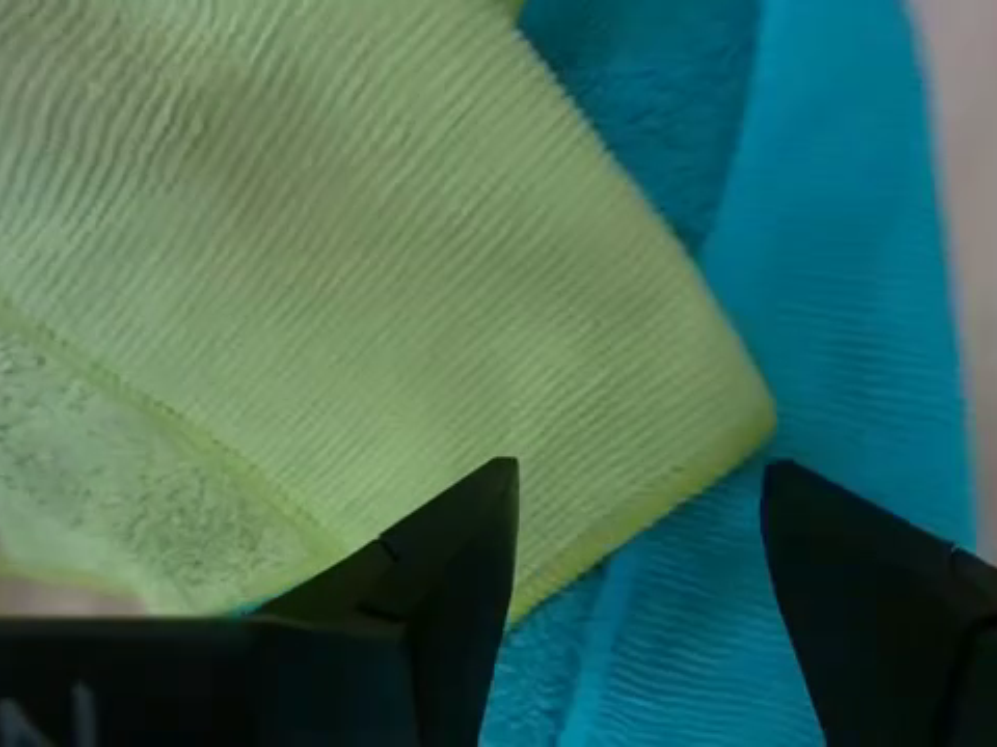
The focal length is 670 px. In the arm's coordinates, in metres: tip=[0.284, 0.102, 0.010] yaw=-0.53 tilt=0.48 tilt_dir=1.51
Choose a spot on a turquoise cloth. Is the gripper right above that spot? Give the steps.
Turquoise cloth: at (827, 312)
Spot straight below the gripper: (651, 492)
Error right in the picture ~ 0.030 m
Error up in the picture ~ 0.030 m
Picture right, in the arm's axes = (cos(yaw), sin(yaw)) = (cos(-0.53), sin(-0.53)) = (0.863, -0.506)
Picture up, in the arm's axes = (-sin(yaw), cos(yaw)) = (0.506, 0.863)
Move = error right * picture right + error up * picture up = 0.030 * (0.863, -0.506) + 0.030 * (0.506, 0.863) = (0.041, 0.011) m
New position = tip + move = (0.284, 0.102) + (0.041, 0.011) = (0.325, 0.113) m
Length of the move = sqrt(0.041**2 + 0.011**2) = 0.042 m
Lined up (within 0.02 m)? 0.042 >= 0.02, so no
